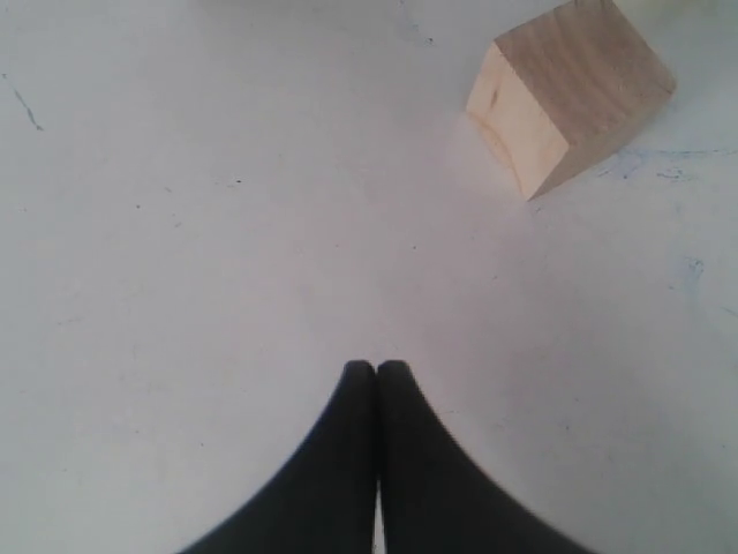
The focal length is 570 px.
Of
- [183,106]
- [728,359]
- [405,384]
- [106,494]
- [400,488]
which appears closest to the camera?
[400,488]

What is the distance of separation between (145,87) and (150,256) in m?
0.096

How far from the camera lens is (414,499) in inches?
2.74

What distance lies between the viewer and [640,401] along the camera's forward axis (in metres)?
0.264

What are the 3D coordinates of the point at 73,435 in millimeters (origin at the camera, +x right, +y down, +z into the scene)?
(-131, 82, 255)

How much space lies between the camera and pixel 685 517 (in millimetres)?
250

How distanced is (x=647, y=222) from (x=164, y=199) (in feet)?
0.803

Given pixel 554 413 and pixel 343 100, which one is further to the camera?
pixel 343 100

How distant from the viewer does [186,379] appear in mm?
262

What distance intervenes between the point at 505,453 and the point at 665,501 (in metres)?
0.072

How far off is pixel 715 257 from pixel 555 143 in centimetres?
11.4

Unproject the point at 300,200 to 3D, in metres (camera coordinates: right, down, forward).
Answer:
(-0.034, -0.026, 0.290)

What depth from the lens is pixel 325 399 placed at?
26.1cm

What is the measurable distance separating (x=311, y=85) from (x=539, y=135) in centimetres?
12.7

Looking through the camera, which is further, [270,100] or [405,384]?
[270,100]

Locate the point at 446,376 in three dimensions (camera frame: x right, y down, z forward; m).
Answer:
(0.037, 0.058, 0.265)

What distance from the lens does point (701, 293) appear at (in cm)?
27.9

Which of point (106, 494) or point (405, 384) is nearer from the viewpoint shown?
point (405, 384)

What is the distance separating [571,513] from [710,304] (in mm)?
121

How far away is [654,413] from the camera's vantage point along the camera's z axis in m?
0.262

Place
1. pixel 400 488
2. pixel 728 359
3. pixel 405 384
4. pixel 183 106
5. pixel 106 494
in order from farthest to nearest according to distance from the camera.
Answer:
pixel 183 106 > pixel 728 359 > pixel 106 494 > pixel 405 384 > pixel 400 488

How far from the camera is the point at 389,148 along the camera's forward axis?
0.982 feet

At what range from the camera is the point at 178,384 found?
0.262 meters
